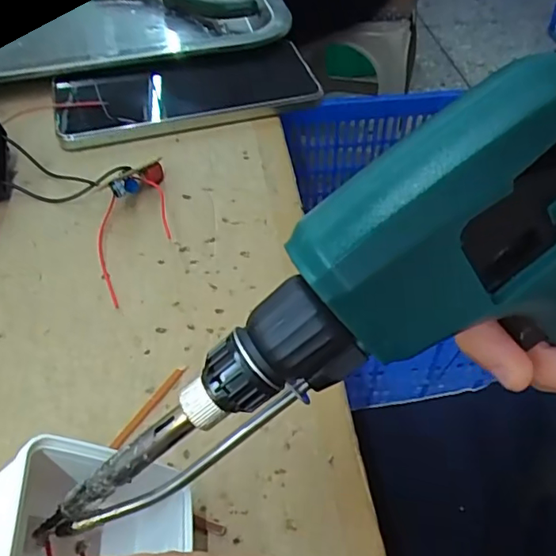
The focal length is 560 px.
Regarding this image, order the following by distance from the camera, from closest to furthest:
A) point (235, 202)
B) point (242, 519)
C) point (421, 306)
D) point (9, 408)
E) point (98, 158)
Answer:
1. point (421, 306)
2. point (242, 519)
3. point (9, 408)
4. point (235, 202)
5. point (98, 158)

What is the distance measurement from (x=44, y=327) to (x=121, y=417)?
2.36 inches

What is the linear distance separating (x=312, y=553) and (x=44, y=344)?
5.39 inches

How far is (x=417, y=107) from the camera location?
113.9 centimetres

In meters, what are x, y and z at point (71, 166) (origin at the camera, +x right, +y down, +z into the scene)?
(-0.119, -0.064, 0.322)

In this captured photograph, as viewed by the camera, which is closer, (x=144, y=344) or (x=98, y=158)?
(x=144, y=344)

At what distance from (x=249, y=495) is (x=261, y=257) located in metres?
0.11

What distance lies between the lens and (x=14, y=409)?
213mm

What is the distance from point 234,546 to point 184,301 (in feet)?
0.35

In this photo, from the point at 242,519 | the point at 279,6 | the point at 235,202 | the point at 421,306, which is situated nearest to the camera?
the point at 421,306

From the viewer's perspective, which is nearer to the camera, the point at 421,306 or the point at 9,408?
the point at 421,306

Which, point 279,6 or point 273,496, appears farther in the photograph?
point 279,6

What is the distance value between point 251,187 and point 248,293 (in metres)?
0.08

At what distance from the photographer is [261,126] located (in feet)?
1.13

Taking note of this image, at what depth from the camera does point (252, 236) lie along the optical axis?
27.6cm

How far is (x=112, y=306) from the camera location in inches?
9.81

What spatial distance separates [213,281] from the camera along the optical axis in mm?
257

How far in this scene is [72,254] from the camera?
27.1 cm

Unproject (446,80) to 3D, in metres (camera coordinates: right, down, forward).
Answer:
(0.619, -0.727, 2.049)

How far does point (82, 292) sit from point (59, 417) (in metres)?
0.06

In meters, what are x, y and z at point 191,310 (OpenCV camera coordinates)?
(-0.038, 0.014, 0.246)

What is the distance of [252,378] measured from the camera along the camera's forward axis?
0.14 meters

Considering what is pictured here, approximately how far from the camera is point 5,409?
0.697 ft
